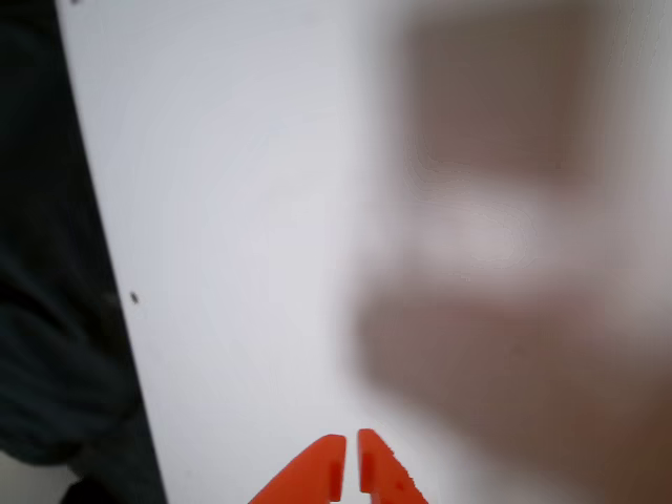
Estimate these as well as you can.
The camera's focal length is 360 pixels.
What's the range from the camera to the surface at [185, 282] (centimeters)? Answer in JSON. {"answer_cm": 17.4}
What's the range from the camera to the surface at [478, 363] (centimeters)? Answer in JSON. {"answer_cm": 10.7}
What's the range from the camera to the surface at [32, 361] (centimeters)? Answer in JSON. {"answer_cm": 40.6}
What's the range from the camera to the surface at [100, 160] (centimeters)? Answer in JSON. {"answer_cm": 18.3}
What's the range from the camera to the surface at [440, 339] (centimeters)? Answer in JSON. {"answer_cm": 11.1}
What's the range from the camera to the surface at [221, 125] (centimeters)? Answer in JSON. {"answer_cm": 13.0}
